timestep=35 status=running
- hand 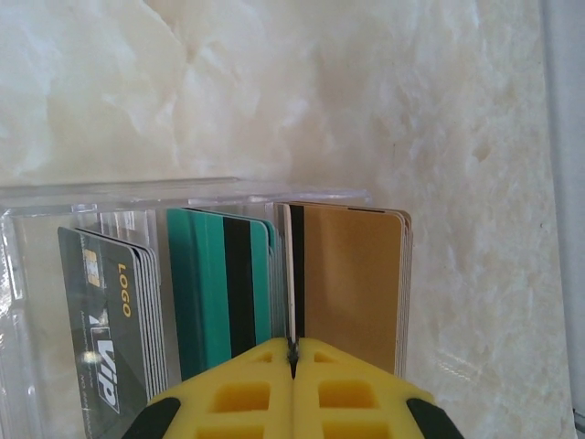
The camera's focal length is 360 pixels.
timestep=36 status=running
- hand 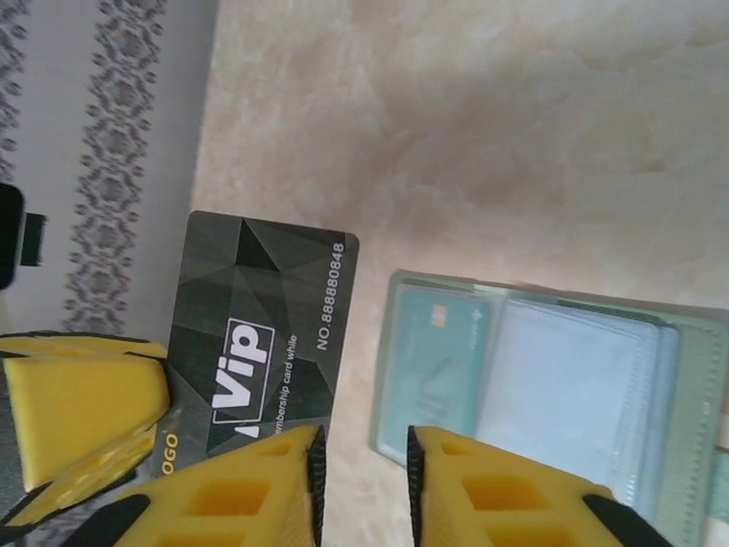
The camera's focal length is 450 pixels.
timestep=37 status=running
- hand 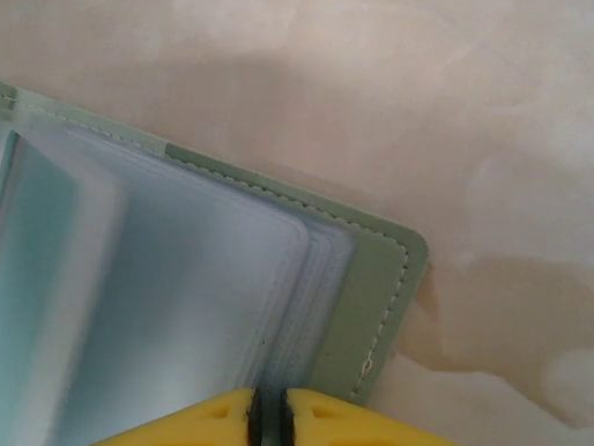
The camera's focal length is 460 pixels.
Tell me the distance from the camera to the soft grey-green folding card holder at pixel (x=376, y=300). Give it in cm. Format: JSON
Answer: {"value_cm": 9.0}
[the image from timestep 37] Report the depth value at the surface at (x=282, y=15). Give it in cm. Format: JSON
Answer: {"value_cm": 9.4}
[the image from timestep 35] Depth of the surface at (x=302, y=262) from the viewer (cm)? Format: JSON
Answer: {"value_cm": 12.2}
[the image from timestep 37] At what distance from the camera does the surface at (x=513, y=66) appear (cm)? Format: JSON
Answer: {"value_cm": 8.5}
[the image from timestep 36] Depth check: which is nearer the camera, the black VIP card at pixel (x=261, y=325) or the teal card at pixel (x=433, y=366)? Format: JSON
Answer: {"value": "black VIP card"}
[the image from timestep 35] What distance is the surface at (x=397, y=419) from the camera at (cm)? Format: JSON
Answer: {"value_cm": 5.7}
